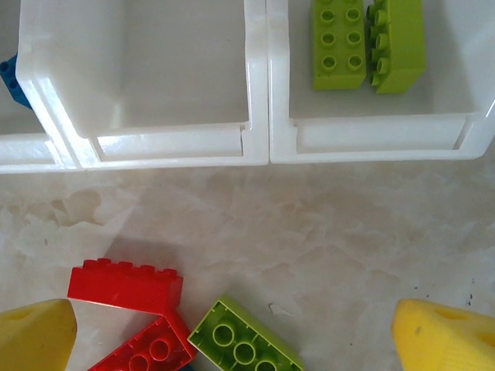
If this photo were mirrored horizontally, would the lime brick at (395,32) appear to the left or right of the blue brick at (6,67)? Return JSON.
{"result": "left"}
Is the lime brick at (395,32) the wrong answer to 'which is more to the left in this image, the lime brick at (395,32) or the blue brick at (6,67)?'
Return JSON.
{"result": "yes"}
